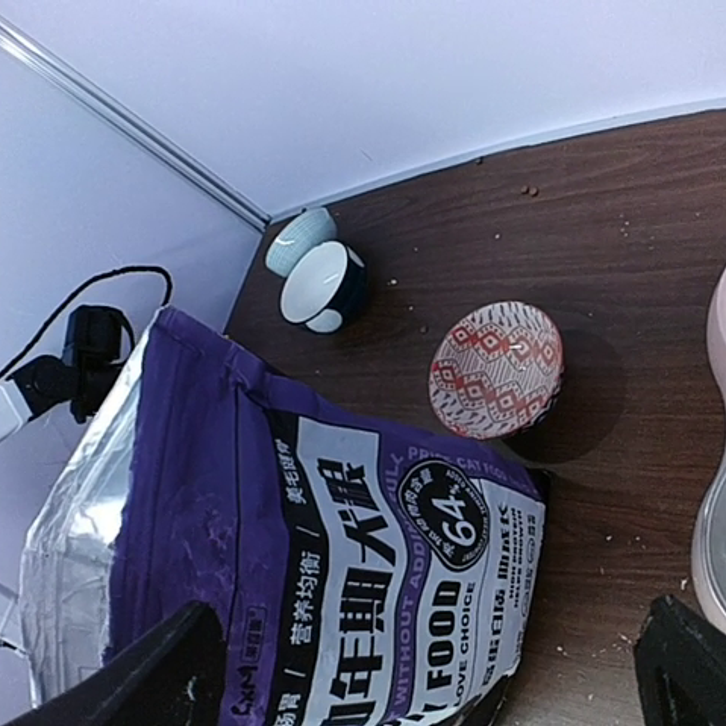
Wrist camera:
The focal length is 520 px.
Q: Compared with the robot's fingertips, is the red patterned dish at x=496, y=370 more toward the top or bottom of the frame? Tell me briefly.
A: The red patterned dish at x=496, y=370 is closer to the top edge than the robot's fingertips.
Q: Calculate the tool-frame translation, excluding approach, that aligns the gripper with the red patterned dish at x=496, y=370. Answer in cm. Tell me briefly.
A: Go 6.3 cm to the right and 10.2 cm down.
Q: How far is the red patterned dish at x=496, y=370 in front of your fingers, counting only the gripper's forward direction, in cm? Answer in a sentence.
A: The approach-axis offset between the TCP and the red patterned dish is 34.7 cm.
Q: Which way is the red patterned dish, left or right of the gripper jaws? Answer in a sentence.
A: Aligning the TCP with the red patterned dish requires a shift to the right.
